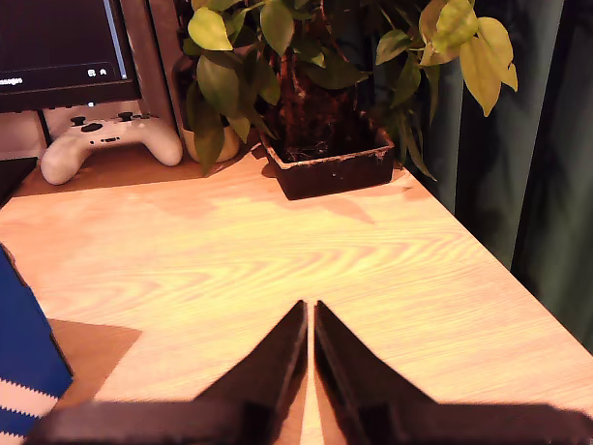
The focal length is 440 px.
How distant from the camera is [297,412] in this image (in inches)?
4.09

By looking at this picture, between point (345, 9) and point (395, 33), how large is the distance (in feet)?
0.164

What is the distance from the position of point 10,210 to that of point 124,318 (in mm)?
248

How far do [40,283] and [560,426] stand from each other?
1.312ft

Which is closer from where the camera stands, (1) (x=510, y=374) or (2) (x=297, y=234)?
(1) (x=510, y=374)

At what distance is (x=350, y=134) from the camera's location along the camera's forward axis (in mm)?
510

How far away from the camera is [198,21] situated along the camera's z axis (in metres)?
0.388

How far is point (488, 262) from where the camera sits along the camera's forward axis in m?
0.351

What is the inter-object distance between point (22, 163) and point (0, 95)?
18.1 cm

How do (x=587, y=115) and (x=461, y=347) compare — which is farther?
(x=587, y=115)

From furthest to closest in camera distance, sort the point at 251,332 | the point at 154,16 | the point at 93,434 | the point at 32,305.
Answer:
the point at 154,16
the point at 251,332
the point at 32,305
the point at 93,434

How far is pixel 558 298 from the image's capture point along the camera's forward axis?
71.8 centimetres

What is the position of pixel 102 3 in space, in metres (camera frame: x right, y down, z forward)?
(-0.162, -0.184, 0.371)

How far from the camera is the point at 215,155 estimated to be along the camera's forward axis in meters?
0.506

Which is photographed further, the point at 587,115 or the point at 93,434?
the point at 587,115

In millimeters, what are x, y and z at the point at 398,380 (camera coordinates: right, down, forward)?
(20, 31, 85)

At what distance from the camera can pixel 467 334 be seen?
29.2 cm

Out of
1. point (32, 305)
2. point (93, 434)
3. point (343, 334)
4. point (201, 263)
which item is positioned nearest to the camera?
point (93, 434)

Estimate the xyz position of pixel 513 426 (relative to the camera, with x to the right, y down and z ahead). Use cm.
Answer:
(2.6, 2.5, 5.3)

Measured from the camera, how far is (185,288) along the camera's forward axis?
1.155 ft

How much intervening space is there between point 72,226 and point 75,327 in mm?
150

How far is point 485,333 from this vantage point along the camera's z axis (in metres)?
0.292

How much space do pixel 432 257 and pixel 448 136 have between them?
0.249 meters
